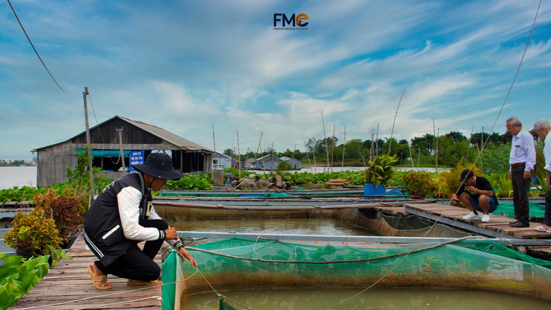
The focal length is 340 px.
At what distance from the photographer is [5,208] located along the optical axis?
784cm

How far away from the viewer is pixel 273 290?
13.5 feet

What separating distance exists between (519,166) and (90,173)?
7.33m

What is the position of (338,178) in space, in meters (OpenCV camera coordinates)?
(3.09, 1.15, 16.86)

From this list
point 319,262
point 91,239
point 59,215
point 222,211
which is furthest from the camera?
point 222,211

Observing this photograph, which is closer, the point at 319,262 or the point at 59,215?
the point at 319,262

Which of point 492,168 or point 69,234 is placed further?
point 492,168

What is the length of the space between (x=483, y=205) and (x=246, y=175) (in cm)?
1513

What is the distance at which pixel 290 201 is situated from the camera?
957cm

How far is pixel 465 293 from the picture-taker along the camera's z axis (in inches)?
160

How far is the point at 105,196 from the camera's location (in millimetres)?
2559

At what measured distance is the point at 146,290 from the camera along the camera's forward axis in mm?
2758

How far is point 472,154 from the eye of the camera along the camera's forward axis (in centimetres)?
2266

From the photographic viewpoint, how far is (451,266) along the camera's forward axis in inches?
157

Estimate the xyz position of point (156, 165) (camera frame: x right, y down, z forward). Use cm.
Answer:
(-94, 8, 270)

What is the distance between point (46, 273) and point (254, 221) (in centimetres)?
560

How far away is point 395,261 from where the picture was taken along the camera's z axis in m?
3.94

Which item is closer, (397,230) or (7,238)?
(7,238)

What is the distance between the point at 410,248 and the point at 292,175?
12772 millimetres

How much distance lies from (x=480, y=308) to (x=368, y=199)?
6057 mm

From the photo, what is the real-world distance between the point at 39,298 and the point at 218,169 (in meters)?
14.2

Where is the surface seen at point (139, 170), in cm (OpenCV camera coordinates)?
(-105, 12, 264)

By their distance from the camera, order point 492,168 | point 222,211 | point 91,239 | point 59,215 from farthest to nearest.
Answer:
point 492,168
point 222,211
point 59,215
point 91,239
